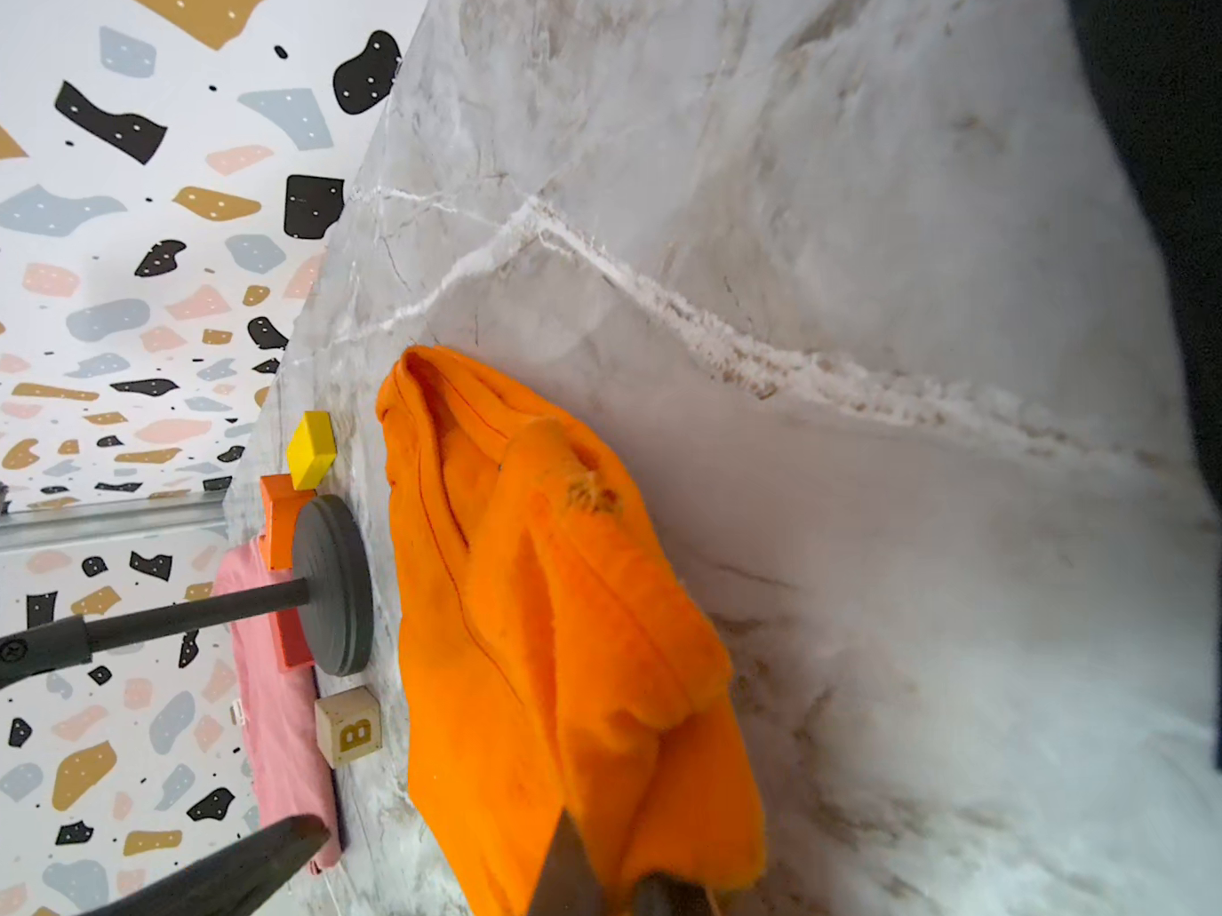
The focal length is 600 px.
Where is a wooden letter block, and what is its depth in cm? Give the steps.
Position in the image: (347, 725)
Edge pixels: (338, 693), (360, 757)
Span in the image = sqrt((360 - 338)^2 + (757 - 693)^2) = 68 px
Real span ≈ 3.9 cm
Distance = focal length * real span / span in the image = 600 * 3.9 / 68 = 34.4 cm
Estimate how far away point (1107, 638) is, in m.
0.099
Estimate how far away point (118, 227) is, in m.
0.341
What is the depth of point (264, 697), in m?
0.529
